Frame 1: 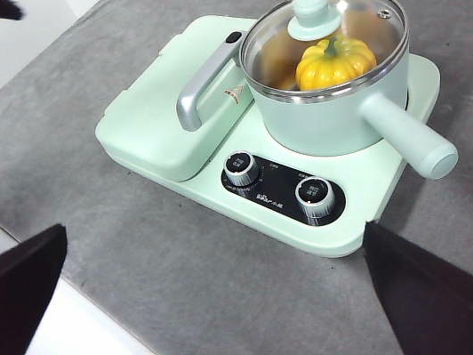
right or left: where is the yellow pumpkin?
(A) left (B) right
B
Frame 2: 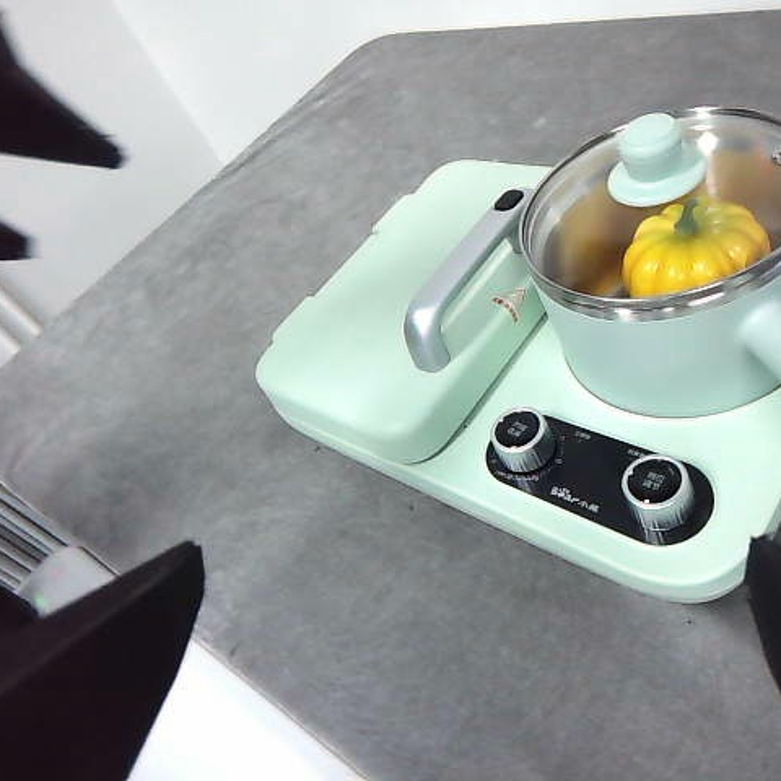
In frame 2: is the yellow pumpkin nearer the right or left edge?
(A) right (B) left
A
